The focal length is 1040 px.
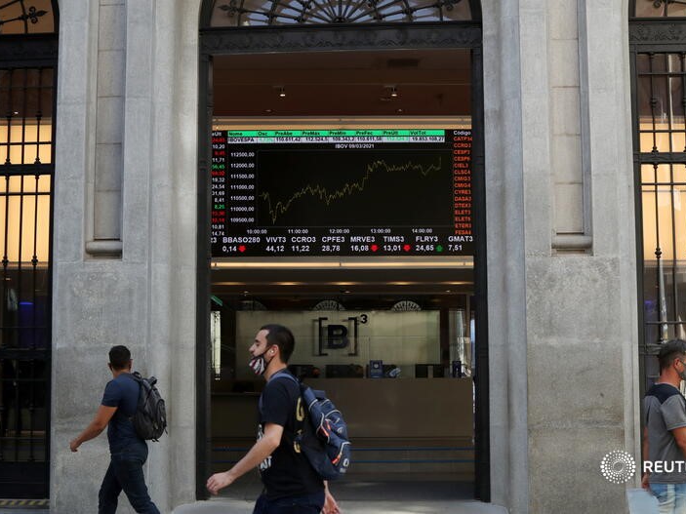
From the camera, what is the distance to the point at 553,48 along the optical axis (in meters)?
11.1

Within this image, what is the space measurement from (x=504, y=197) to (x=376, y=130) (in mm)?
4026

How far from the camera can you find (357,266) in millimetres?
17905

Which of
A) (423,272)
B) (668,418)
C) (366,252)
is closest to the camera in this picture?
(668,418)

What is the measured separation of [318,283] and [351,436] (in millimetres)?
3330

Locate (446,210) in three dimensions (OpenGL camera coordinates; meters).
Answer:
(1.47, 0.66, -14.79)

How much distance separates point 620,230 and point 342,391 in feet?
27.3

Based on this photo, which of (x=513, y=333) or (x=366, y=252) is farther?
(x=366, y=252)

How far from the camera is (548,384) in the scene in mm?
10531

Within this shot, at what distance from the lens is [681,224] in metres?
11.7

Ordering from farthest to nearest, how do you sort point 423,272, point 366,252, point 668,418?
1. point 423,272
2. point 366,252
3. point 668,418

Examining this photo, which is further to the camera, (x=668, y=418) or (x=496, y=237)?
(x=496, y=237)

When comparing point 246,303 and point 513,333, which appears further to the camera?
point 246,303

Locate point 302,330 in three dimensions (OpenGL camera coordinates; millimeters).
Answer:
(-855, -1527, -21777)

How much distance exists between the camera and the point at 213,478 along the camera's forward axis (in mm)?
5833

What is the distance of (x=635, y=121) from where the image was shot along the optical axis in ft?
38.3

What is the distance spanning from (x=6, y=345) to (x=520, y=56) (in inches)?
262

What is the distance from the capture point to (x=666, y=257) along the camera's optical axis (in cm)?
1161

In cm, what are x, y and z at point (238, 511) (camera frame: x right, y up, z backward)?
(-111, -272, -1115)

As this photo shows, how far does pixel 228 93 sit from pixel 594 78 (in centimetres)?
737

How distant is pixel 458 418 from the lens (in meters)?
18.4

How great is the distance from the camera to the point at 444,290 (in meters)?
21.3

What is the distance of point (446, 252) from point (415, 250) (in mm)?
437
